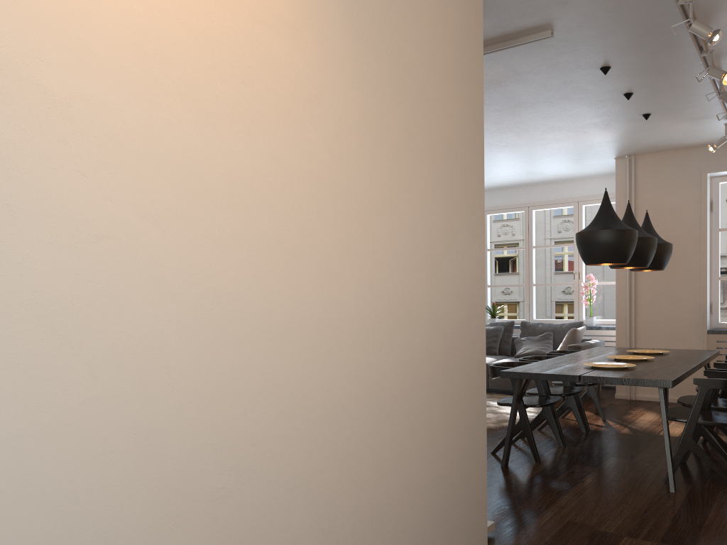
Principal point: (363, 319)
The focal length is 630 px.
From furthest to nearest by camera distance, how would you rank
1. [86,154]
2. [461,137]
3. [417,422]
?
[461,137] → [417,422] → [86,154]

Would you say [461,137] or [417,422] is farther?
[461,137]

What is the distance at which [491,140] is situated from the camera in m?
6.39

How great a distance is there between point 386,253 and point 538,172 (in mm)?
6474

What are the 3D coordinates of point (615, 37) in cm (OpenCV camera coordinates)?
(156, -175, 389)

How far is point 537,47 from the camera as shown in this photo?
4037 millimetres

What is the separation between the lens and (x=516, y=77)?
4574 millimetres

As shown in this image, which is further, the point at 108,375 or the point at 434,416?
the point at 434,416

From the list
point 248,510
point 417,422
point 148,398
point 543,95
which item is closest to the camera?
point 148,398

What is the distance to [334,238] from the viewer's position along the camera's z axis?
6.17 feet

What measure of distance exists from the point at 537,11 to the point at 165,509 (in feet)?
11.0

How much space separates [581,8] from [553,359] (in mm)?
2650

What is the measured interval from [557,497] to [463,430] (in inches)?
57.6

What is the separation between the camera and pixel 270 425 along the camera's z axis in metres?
1.66

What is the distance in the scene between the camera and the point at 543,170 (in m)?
7.91

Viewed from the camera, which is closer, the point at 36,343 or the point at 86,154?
the point at 36,343

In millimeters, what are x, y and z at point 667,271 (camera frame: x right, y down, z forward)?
(3377, -536, 6968)

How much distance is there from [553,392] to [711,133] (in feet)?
10.8

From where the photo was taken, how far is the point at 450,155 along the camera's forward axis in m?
2.49

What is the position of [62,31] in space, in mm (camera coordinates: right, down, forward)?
(-571, -547, 1192)

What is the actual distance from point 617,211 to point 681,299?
1234 mm

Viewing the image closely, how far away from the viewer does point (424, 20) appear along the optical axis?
232cm

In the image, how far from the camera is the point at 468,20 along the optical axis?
2.62m
